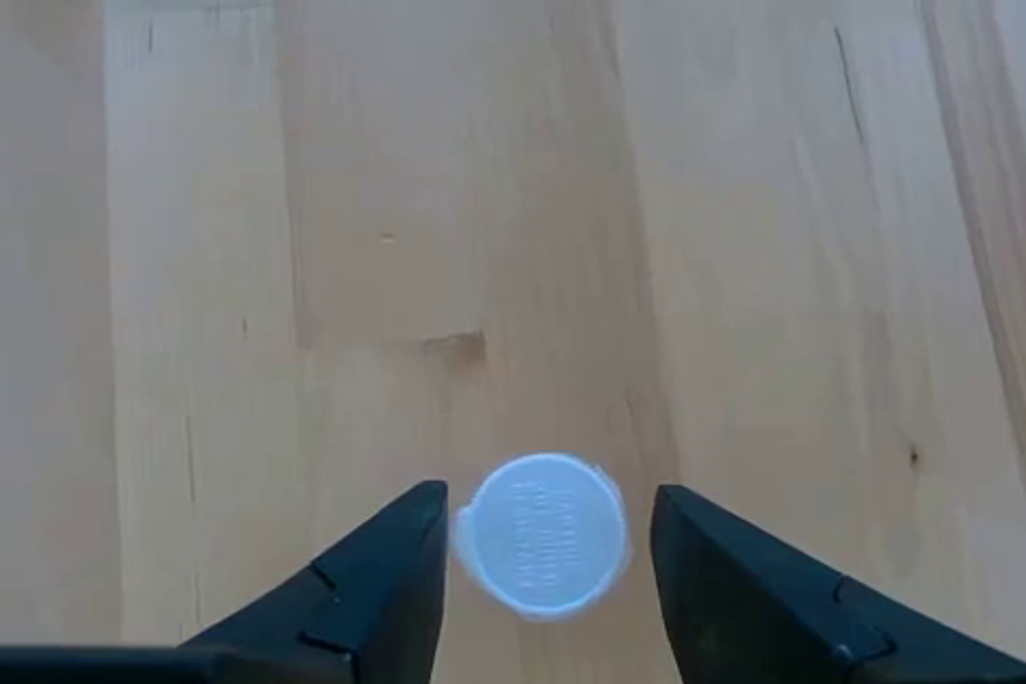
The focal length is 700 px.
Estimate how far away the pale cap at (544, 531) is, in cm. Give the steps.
Real size ≈ 2.8 cm
Edge pixels: (489, 476), (605, 592)
Apparent size = √((605 - 489)² + (592 - 476)²) = 164 px
Depth = focal length · real size / apparent size = 700 · 2.8 / 164 = 12.0 cm
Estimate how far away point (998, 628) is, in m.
0.18
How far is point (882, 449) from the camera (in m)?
0.19
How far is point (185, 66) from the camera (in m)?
0.19
